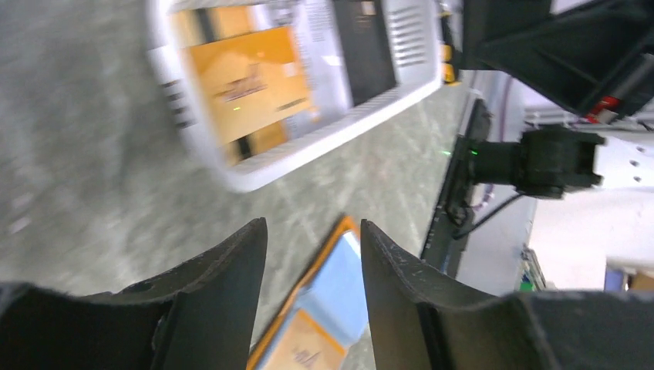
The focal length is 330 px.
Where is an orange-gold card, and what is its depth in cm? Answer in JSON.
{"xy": [248, 65], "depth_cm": 19.9}
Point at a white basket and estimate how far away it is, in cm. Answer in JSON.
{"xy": [409, 15], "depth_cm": 32.0}
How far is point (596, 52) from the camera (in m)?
0.21
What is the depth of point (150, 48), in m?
0.17
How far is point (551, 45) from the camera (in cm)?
22.2
